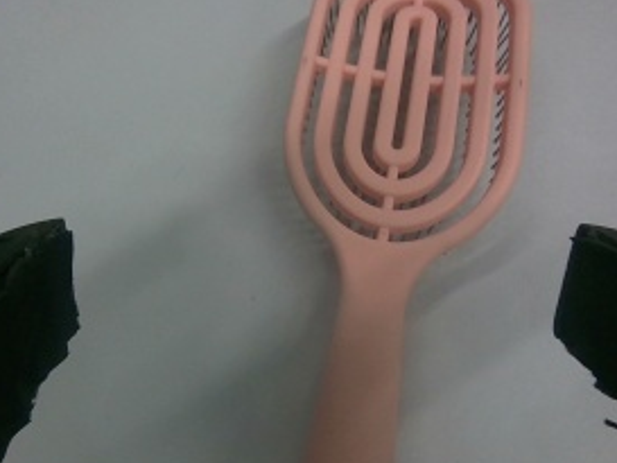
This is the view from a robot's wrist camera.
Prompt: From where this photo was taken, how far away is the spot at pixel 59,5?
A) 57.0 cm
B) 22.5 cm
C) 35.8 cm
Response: B) 22.5 cm

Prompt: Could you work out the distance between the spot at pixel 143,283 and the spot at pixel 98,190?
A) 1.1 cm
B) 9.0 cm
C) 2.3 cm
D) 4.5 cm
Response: D) 4.5 cm

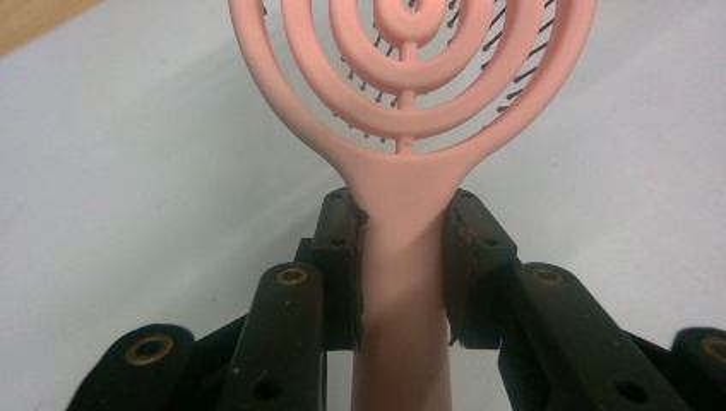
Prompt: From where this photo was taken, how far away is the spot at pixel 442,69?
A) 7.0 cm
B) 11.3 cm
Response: A) 7.0 cm

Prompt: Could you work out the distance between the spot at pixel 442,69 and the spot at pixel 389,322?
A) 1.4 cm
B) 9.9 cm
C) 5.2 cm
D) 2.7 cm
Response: C) 5.2 cm

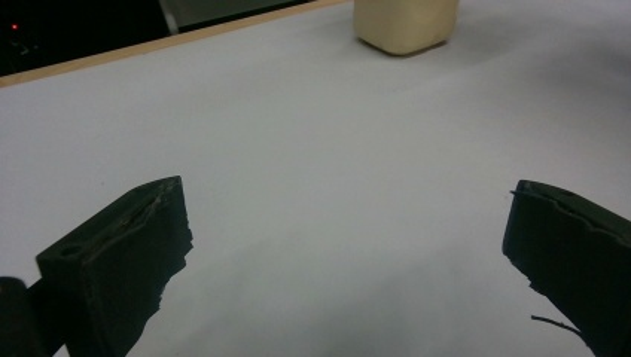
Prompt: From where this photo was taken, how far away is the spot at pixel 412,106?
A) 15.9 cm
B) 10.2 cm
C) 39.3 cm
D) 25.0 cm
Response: D) 25.0 cm

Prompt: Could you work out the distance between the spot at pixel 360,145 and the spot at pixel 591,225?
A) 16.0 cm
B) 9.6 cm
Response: A) 16.0 cm

